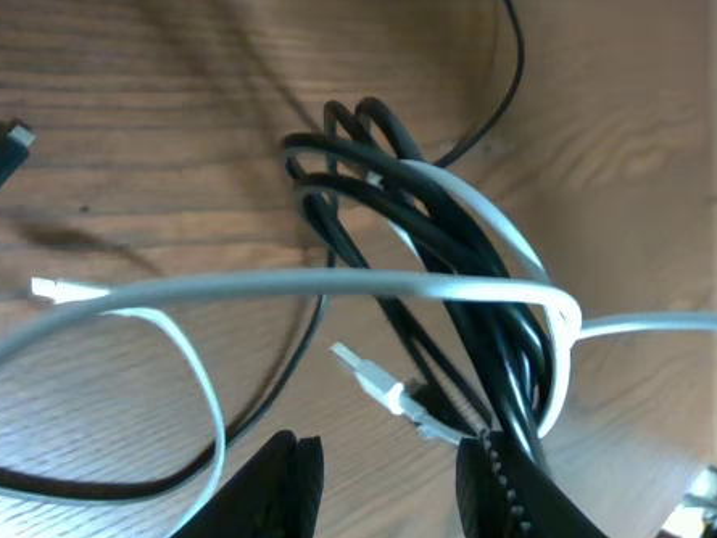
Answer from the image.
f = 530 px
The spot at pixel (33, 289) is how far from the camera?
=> about 0.198 m
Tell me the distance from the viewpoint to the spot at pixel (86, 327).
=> about 0.211 m
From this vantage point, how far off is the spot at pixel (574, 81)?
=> about 0.435 m
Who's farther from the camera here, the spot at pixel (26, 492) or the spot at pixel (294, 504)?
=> the spot at pixel (26, 492)
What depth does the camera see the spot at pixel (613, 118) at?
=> about 0.482 m
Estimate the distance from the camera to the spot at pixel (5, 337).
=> about 0.193 m
